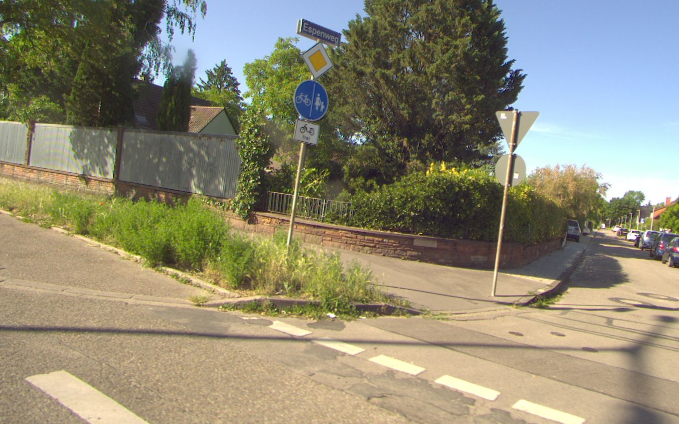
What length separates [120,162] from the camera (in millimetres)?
15701

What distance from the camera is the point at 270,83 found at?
35.7m

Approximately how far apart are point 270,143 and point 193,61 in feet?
17.9

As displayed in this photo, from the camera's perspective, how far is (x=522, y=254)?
1236cm

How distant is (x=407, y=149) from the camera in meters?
25.2

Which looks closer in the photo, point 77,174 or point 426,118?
point 77,174

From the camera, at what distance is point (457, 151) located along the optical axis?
86.1 feet

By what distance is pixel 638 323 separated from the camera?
7.79 metres

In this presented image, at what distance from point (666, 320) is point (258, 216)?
8.86m

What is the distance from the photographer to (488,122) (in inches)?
946

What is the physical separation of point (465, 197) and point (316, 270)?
5312mm

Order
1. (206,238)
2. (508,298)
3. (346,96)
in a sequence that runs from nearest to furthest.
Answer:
(206,238)
(508,298)
(346,96)

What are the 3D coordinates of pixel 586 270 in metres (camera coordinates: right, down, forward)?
(8.72, 1.99, 16.00)

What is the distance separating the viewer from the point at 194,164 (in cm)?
1346

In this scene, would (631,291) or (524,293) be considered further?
(631,291)

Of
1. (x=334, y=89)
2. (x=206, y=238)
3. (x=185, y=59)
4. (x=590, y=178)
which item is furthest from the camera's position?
(x=590, y=178)

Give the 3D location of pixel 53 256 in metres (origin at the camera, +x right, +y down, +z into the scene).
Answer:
(-4.13, 0.61, 7.44)

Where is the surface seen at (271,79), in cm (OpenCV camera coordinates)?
(-495, -939, 3560)

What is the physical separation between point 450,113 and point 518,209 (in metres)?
16.6

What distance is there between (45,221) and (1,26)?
25.4ft

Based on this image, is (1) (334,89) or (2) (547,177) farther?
(2) (547,177)

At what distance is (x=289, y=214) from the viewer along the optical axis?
11.7 meters

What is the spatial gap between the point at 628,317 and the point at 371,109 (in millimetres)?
19070
